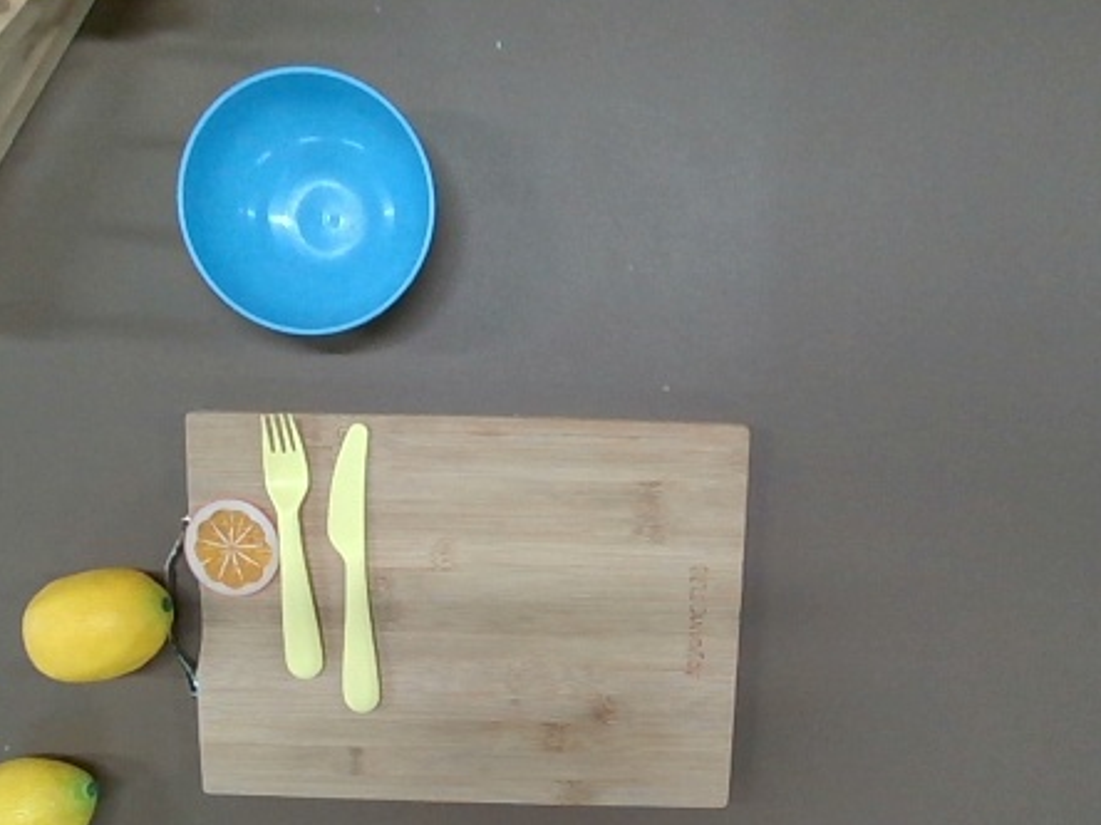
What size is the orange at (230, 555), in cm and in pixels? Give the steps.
Real size ≈ 5.6 cm
Edges: (230, 499), (230, 593)
Apparent size = 593 − 499 = 94 px
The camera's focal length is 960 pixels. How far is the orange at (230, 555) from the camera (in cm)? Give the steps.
Distance = focal length × real size ÷ apparent size = 960 × 5.6 ÷ 94 = 57.2 cm
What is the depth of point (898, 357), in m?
0.562
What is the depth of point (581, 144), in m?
0.543
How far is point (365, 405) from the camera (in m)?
0.567
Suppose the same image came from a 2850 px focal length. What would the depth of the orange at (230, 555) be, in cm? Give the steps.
Distance = focal length × real size ÷ apparent size = 2850 × 5.6 ÷ 94 = 169.8 cm
